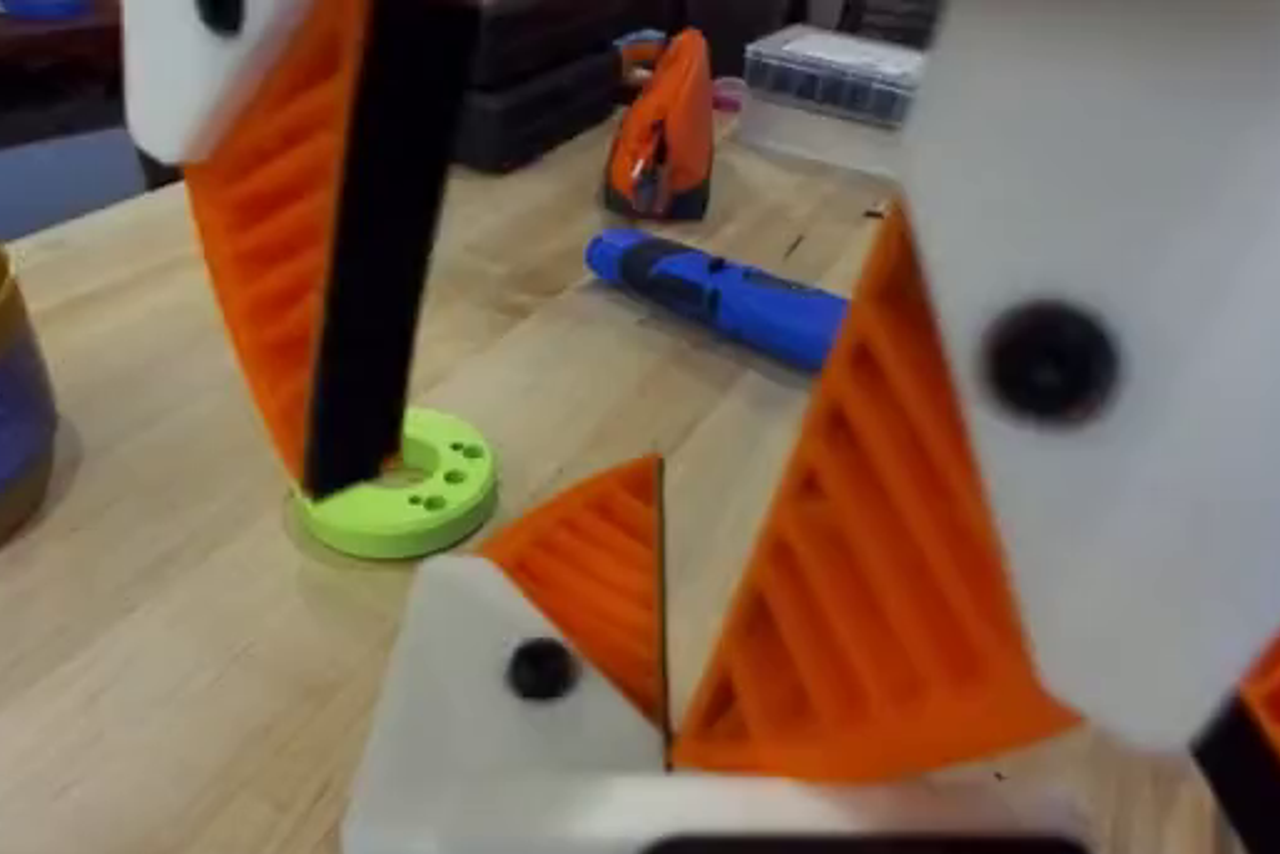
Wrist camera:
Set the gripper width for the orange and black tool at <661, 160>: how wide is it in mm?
69 mm

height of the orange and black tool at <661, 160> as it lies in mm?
97 mm

